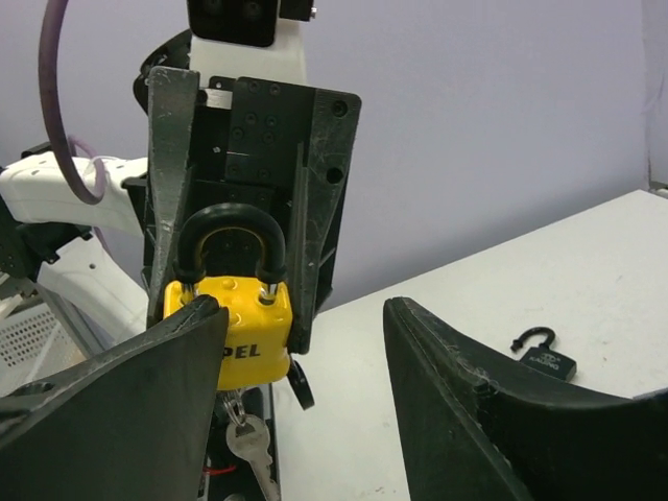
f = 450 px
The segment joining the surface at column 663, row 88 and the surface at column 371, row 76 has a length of 18.6 inches.
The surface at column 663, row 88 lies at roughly 29.3 inches from the camera.
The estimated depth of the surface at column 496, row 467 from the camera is 2.5 inches.
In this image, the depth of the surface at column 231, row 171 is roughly 8.8 inches.
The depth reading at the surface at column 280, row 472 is 21.0 inches.
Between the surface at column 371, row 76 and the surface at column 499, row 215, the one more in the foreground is the surface at column 371, row 76.
